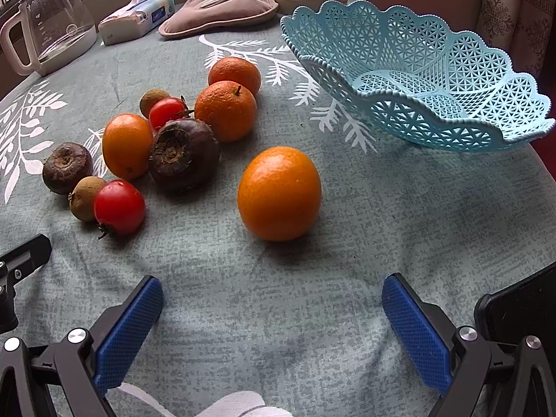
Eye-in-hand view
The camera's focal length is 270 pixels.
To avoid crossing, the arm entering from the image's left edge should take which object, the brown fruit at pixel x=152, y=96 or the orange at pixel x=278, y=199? The brown fruit.
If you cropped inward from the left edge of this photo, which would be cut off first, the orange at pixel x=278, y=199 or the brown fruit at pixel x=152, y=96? The brown fruit.
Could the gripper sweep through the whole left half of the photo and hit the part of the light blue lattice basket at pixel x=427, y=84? No.
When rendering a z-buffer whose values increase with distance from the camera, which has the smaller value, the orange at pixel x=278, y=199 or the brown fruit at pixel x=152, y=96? The orange.
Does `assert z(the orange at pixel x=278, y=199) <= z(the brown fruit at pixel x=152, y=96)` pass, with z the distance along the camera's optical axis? Yes.
